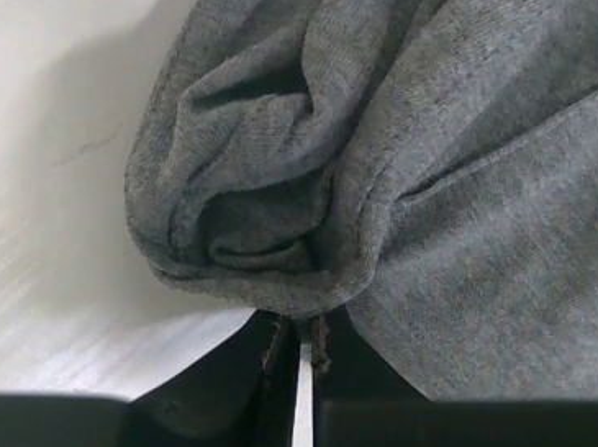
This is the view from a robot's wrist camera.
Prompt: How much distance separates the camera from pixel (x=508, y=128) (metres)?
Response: 0.142m

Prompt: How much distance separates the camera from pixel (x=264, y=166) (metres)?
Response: 0.125m

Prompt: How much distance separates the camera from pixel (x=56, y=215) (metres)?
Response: 0.126m

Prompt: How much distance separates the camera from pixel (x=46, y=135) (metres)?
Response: 0.119m

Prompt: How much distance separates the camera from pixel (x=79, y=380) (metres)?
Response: 0.143m

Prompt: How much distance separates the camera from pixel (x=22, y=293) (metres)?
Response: 0.130m

